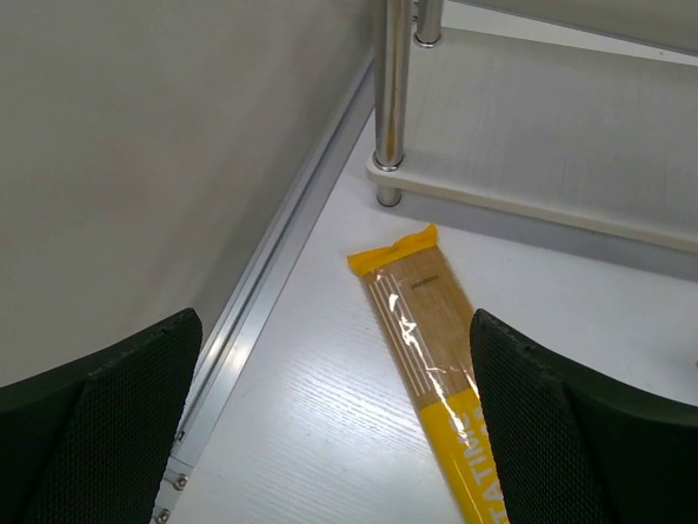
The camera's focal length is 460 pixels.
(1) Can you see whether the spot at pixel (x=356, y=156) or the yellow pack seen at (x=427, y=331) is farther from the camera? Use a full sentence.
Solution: Comparing the yellow pack seen at (x=427, y=331) and the spot at pixel (x=356, y=156), the more distant object is the spot at pixel (x=356, y=156).
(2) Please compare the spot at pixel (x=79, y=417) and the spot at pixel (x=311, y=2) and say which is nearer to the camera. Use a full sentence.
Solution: The spot at pixel (x=79, y=417) and the spot at pixel (x=311, y=2) differ in depth, and the closer of them is the spot at pixel (x=79, y=417).
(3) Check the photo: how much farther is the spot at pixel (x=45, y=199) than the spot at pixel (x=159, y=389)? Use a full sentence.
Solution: Subtracting the depth of the spot at pixel (x=159, y=389) from that of the spot at pixel (x=45, y=199) gives 0.129 meters.
